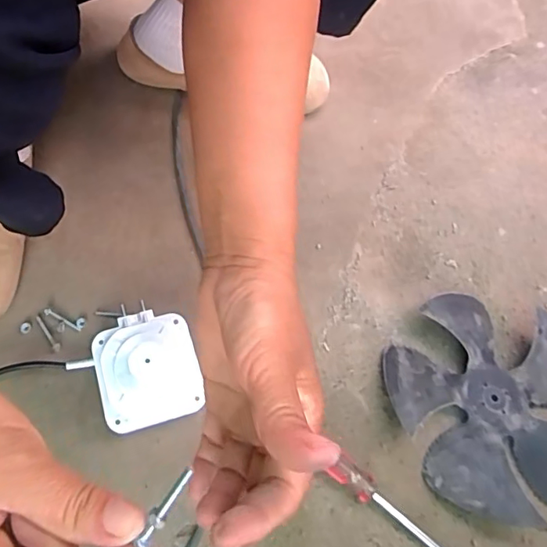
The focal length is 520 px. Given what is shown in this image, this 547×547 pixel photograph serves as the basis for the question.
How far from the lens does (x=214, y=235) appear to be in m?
0.295

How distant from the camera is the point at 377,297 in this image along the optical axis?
1.815 ft

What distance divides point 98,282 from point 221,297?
0.856 feet

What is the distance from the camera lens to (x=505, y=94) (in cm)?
68.7

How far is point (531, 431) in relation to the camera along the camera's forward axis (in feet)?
1.683

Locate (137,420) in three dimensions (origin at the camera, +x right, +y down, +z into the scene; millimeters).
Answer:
(-114, 117, 430)

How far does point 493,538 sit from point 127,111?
532 millimetres

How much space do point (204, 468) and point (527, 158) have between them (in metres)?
0.539

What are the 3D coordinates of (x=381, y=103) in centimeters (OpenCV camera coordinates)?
(12.7, -21.1, 63.8)

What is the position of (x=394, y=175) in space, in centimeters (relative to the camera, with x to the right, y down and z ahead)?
(13.1, -11.6, 60.7)

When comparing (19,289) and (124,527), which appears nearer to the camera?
(124,527)

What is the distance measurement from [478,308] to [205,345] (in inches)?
13.83

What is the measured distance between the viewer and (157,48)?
1.651 feet

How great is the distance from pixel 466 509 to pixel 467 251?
247 millimetres

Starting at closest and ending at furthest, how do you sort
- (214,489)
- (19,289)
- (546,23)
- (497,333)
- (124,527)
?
(124,527), (214,489), (19,289), (497,333), (546,23)

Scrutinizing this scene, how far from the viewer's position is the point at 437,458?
49.7 centimetres

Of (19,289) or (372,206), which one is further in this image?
(372,206)

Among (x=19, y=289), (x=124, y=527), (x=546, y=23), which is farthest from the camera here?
(x=546, y=23)

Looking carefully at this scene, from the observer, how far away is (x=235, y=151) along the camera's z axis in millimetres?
285

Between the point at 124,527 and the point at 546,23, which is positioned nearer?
the point at 124,527

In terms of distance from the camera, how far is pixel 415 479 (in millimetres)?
494

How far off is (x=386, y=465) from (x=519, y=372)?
5.95 inches

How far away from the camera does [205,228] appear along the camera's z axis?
30.1cm
